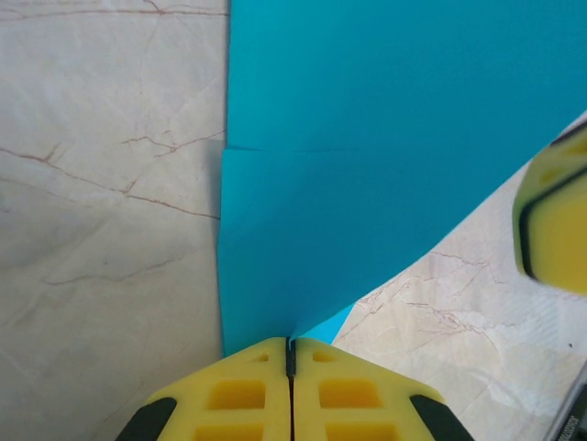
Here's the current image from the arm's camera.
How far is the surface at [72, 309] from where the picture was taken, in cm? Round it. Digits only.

7

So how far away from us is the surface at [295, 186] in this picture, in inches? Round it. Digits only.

4

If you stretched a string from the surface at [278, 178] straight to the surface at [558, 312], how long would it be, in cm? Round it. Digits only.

32

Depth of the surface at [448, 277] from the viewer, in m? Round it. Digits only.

0.17

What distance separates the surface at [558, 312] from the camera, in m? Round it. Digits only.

0.30

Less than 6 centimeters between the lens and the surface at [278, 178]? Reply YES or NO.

NO.

